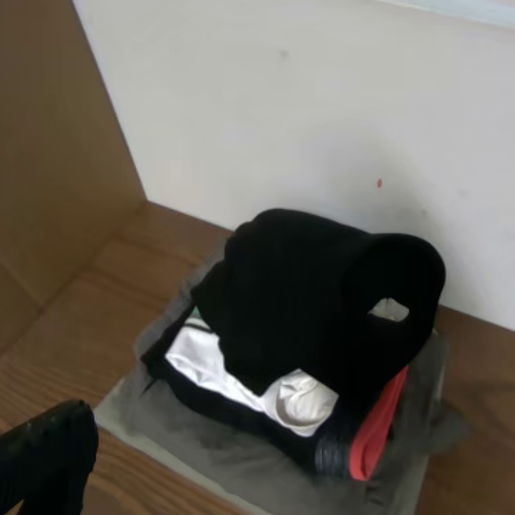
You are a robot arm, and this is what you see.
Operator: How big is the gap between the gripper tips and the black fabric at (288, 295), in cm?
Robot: Approx. 34.9 cm.
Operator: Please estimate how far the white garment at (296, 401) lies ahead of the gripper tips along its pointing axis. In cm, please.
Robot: Approx. 25.7 cm.
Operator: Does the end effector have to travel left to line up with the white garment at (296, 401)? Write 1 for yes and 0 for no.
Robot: 1
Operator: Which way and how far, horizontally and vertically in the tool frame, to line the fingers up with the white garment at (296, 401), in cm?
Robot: Left: 2.1 cm; down: 23.7 cm.
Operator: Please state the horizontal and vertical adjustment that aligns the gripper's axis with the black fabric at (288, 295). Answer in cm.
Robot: Left: 2.9 cm; down: 15.5 cm.
